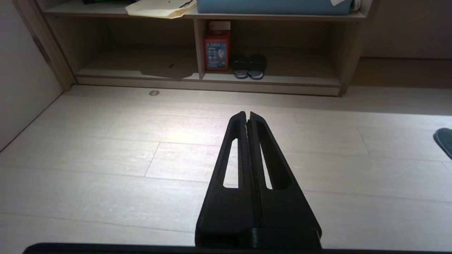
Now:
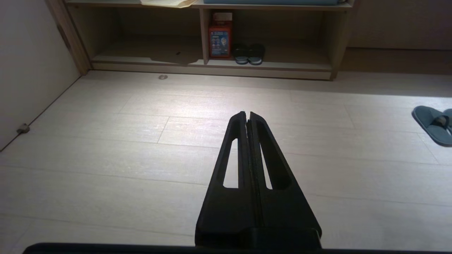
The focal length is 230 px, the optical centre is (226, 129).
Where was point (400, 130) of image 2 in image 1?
[423, 158]
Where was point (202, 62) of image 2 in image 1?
[197, 77]
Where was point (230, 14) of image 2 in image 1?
[228, 23]
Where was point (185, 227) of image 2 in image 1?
out of view
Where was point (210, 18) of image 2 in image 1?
[205, 28]
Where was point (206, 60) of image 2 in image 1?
[201, 73]
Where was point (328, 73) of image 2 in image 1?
[337, 89]
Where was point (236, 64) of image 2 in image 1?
[235, 78]
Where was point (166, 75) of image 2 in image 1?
[157, 91]
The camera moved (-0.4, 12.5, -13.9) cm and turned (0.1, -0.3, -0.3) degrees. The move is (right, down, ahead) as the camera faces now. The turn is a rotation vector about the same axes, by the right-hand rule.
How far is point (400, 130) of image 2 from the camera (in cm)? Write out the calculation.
In image 1: (423, 158)
Lens distortion: small
Without the rotation = (423, 158) rotated by (-0.1, 0.3, 0.3) degrees = (425, 160)
Shift in y = 160 − 130 = 30 px
Pixels from centre = 160 − 129 = 31 px
Depth = (focal length × move down − pixels from centre × move ahead) ÷ shift = (230 × 12.5 − 31 × (-13.9)) ÷ 30 = (2875 − (-430.9)) ÷ 30 = 3305.9 ÷ 30 = 110.2 cm
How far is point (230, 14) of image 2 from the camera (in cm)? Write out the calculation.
In image 1: (228, 23)
Lens distortion: small
Without the rotation = (228, 23) rotated by (-0.1, 0.3, 0.3) degrees = (230, 23)
Shift in y = 23 − 14 = 9 px, too small to triangulate
Depth by eye ≈ 148.6 cm
